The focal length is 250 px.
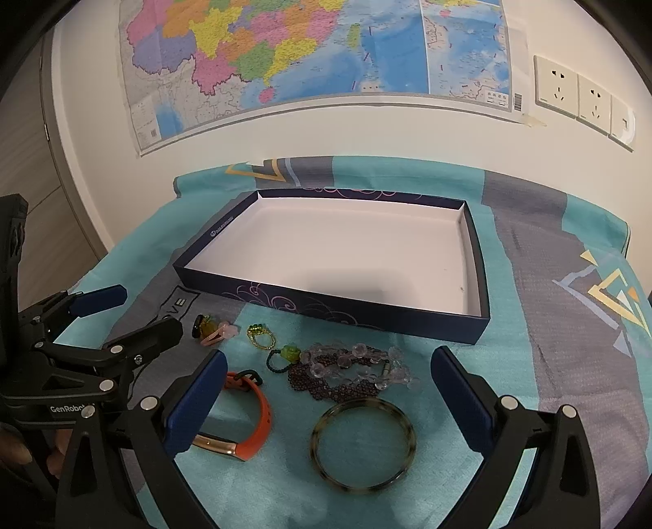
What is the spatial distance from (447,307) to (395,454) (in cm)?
12.4

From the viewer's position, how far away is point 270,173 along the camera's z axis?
0.44 m

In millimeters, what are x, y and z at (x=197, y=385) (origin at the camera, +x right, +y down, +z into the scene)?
(-48, 38, 78)

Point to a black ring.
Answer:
(200, 325)

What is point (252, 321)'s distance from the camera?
0.21 m

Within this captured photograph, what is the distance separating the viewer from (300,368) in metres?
0.17

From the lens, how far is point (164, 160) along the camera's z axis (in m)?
0.52

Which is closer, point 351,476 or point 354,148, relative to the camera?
point 351,476

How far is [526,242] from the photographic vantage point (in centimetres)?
23.5

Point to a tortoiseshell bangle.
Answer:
(363, 444)

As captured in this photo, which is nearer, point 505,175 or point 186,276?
point 186,276

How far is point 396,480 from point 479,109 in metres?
0.44

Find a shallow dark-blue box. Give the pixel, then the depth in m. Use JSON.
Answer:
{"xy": [326, 309], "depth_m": 0.186}

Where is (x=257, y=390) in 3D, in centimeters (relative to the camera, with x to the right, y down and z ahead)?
(-4.4, 6.9, 14.3)

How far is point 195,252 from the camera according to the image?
26.1 cm

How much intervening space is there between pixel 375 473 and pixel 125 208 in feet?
3.76

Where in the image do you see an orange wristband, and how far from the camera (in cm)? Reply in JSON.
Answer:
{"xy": [265, 415], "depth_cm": 13.2}

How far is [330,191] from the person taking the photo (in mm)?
318

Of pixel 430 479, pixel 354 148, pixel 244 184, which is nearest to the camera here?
pixel 430 479

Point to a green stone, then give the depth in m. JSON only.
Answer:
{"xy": [258, 335], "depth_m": 0.194}

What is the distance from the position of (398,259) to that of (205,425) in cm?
22.3

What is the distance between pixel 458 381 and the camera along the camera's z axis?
0.267 feet
